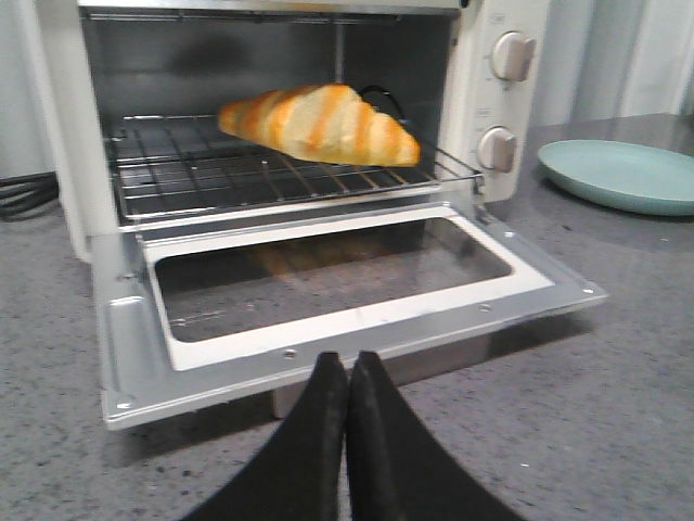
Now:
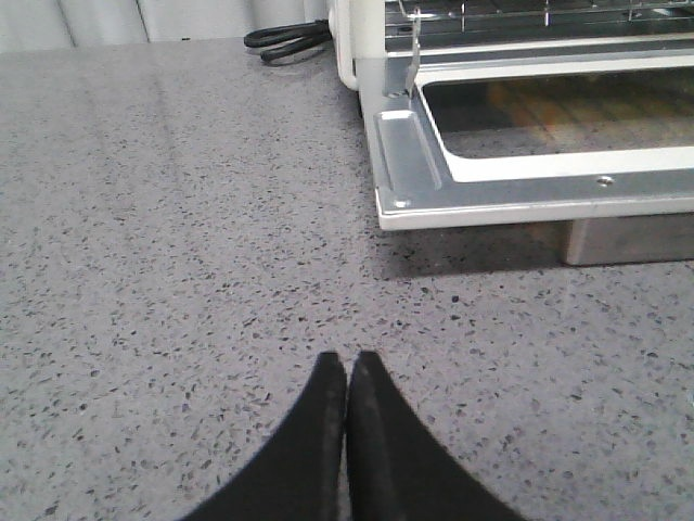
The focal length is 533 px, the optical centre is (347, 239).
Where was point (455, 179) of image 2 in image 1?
[175, 368]
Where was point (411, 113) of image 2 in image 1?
[140, 298]
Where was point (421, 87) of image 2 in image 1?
[153, 265]
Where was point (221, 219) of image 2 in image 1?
out of view
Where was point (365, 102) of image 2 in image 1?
[97, 289]
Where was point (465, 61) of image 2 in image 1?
[195, 232]
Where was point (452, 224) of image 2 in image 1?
[173, 413]
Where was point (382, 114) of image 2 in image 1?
[112, 302]
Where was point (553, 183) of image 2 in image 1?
[253, 362]
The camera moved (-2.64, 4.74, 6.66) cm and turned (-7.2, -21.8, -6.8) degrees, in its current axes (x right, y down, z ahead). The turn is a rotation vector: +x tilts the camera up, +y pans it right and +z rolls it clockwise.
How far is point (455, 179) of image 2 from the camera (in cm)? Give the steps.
In image 1: (175, 368)
Lens distortion: small
Corrected for the turn = (175, 368) rotated by (7.2, 21.8, 6.8) degrees = (375, 286)
Shift in y = 286 - 179 = 107 px
Pixels from centre = 286 - 239 = 47 px
Depth = (focal length · move down - pixels from centre · move ahead) / shift = (533 · 4.74 - 47 · 6.66) / 107 = (2526.42 - 313.02) / 107 = 2213.4 / 107 = 20.7 cm
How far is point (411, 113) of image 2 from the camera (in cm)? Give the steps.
In image 1: (140, 298)
Lens distortion: small
Corrected for the turn = (140, 298) rotated by (7.2, 21.8, 6.8) degrees = (351, 217)
Shift in y = 217 - 113 = 104 px
Pixels from centre = 217 - 239 = -22 px
Depth = (focal length · move down - pixels from centre · move ahead) / shift = (533 · 4.74 - (-22) · 6.66) / 104 = (2526.42 - (-146.52)) / 104 = 2672.94 / 104 = 25.7 cm
